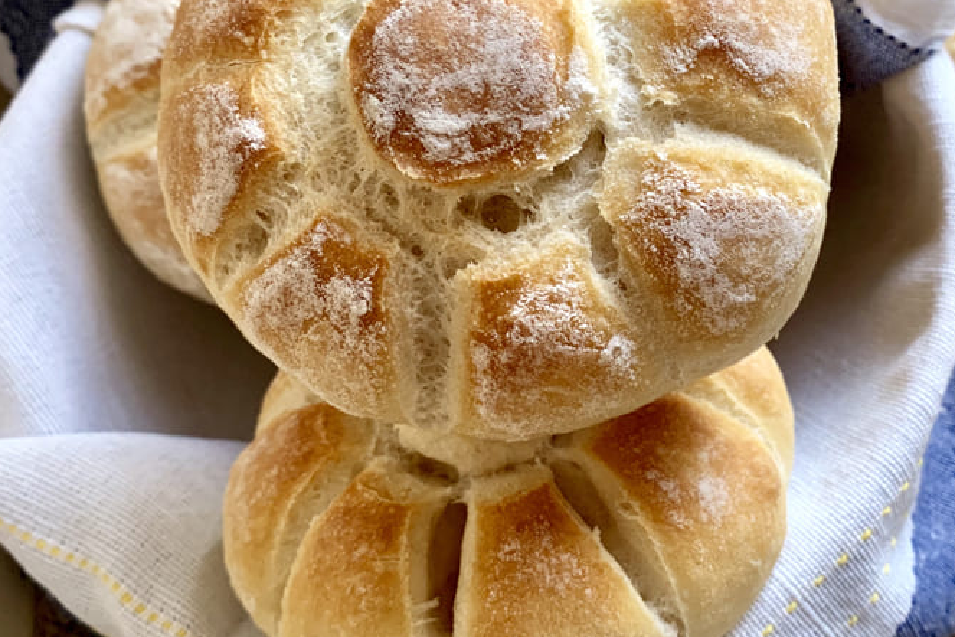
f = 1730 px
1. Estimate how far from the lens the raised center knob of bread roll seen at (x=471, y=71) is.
The z-distance from the camera to the raised center knob of bread roll seen at (x=471, y=71) is 10.7 inches.
